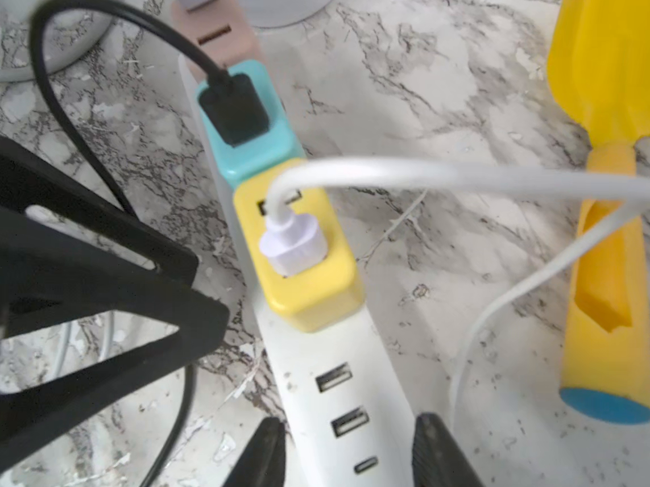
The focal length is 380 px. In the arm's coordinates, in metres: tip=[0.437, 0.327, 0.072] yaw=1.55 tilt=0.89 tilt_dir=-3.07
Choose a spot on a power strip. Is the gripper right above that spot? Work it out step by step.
Power strip: at (375, 374)
Spot straight below the gripper: (353, 432)
Offset right in the image ≈ 0.008 m
Offset up in the image ≈ 0.017 m
Image right, in the arm's axes = (cos(yaw), sin(yaw)) = (cos(1.55), sin(1.55)) = (0.021, 1.000)
Image up, in the arm's axes = (-sin(yaw), cos(yaw)) = (-1.000, 0.021)
Move = offset right × image right + offset up × image up = 0.008 × (0.021, 1.000) + 0.017 × (-1.000, 0.021) = (-0.017, 0.008) m
Target = tip + move = (0.437, 0.327) + (-0.017, 0.008) = (0.420, 0.335) m
Length of the move = √((-0.017)² + 0.008²) = 0.019 m
Lined up (within 0.02 m)? 0.019 < 0.02, so yes
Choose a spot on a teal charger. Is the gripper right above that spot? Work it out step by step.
Teal charger: at (227, 162)
Spot straight below the gripper: (353, 432)
Offset right in the image ≈ -0.033 m
Offset up in the image ≈ 0.070 m
Image right, in the arm's axes = (cos(yaw), sin(yaw)) = (cos(1.55), sin(1.55)) = (0.021, 1.000)
Image up, in the arm's axes = (-sin(yaw), cos(yaw)) = (-1.000, 0.021)
Move = offset right × image right + offset up × image up = -0.033 × (0.021, 1.000) + 0.070 × (-1.000, 0.021) = (-0.071, -0.032) m
Target = tip + move = (0.437, 0.327) + (-0.071, -0.032) = (0.366, 0.295) m
Length of the move = √((-0.071)² + (-0.032)²) = 0.078 m
Lined up (within 0.02 m)? 0.078 ≥ 0.02, so no
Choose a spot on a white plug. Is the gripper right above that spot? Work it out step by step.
White plug: at (293, 244)
Spot straight below the gripper: (353, 432)
Offset right in the image ≈ -0.008 m
Offset up in the image ≈ 0.038 m
Image right, in the arm's axes = (cos(yaw), sin(yaw)) = (cos(1.55), sin(1.55)) = (0.021, 1.000)
Image up, in the arm's axes = (-sin(yaw), cos(yaw)) = (-1.000, 0.021)
Move = offset right × image right + offset up × image up = -0.008 × (0.021, 1.000) + 0.038 × (-1.000, 0.021) = (-0.038, -0.007) m
Target = tip + move = (0.437, 0.327) + (-0.038, -0.007) = (0.399, 0.320) m
Length of the move = √((-0.038)² + (-0.007)²) = 0.039 m
Lined up (within 0.02 m)? 0.039 ≥ 0.02, so no
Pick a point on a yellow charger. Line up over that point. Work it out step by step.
Yellow charger: at (310, 290)
Spot straight below the gripper: (353, 432)
Offset right in the image ≈ -0.008 m
Offset up in the image ≈ 0.033 m
Image right, in the arm's axes = (cos(yaw), sin(yaw)) = (cos(1.55), sin(1.55)) = (0.021, 1.000)
Image up, in the arm's axes = (-sin(yaw), cos(yaw)) = (-1.000, 0.021)
Move = offset right × image right + offset up × image up = -0.008 × (0.021, 1.000) + 0.033 × (-1.000, 0.021) = (-0.033, -0.007) m
Target = tip + move = (0.437, 0.327) + (-0.033, -0.007) = (0.404, 0.320) m
Length of the move = √((-0.033)² + (-0.007)²) = 0.034 m
Lined up before the move (within 0.02 m)? 0.034 ≥ 0.02, so no
